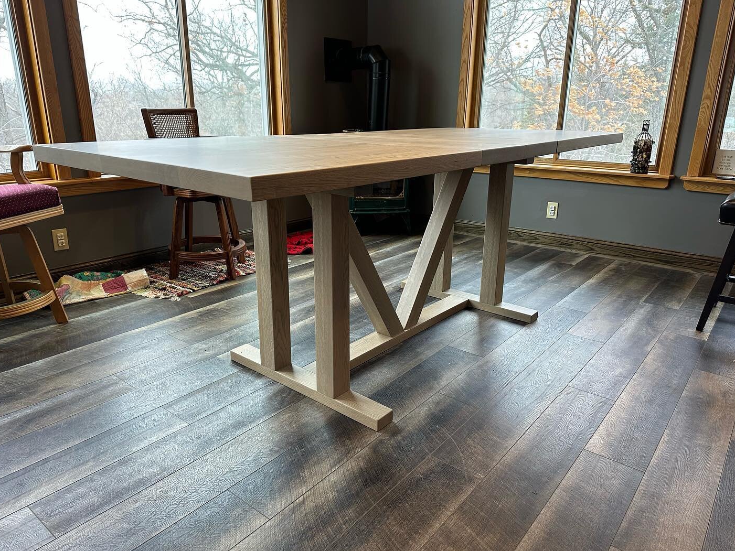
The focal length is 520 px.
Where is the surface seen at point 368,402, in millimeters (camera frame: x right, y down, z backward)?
(3, 409, -1659)

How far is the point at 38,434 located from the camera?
5.00ft

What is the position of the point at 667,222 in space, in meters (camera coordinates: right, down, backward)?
(1.89, -0.33, -3.26)

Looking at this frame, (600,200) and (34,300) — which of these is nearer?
(34,300)

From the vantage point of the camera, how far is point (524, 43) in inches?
142

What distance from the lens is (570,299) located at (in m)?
2.71

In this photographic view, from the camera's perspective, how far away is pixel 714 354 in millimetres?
2088

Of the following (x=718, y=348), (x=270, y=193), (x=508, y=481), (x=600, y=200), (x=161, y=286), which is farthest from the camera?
(x=600, y=200)

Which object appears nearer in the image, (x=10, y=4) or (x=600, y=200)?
(x=10, y=4)

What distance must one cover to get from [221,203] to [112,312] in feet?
2.70

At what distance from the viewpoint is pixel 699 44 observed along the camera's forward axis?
2.95 m

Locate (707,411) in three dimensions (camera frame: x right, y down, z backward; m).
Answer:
(1.11, 0.45, -1.69)

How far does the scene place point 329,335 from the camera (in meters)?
1.61

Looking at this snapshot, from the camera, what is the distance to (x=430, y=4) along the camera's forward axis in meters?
3.92

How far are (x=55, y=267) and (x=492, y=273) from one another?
2.30 m

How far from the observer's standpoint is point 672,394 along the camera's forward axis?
179 centimetres

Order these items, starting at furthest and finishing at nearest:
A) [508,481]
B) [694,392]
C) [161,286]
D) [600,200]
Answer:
1. [600,200]
2. [161,286]
3. [694,392]
4. [508,481]

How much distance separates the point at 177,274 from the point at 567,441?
2226 mm

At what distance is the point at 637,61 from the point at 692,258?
4.18 ft

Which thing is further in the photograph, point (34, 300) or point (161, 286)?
point (161, 286)

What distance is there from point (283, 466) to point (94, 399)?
29.8 inches

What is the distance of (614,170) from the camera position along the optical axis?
341 cm

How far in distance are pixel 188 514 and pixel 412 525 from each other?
536 millimetres
